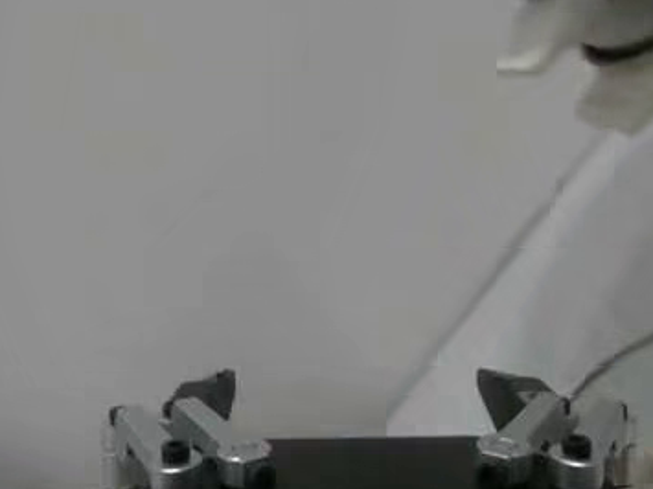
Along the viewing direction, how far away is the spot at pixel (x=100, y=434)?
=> I'd say 0.762 meters.
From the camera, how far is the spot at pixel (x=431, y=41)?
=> Close to 0.632 meters.
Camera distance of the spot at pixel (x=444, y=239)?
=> It's roughly 0.684 meters from the lens.
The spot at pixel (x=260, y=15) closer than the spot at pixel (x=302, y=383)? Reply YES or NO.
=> YES
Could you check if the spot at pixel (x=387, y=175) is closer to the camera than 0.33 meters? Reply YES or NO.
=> NO
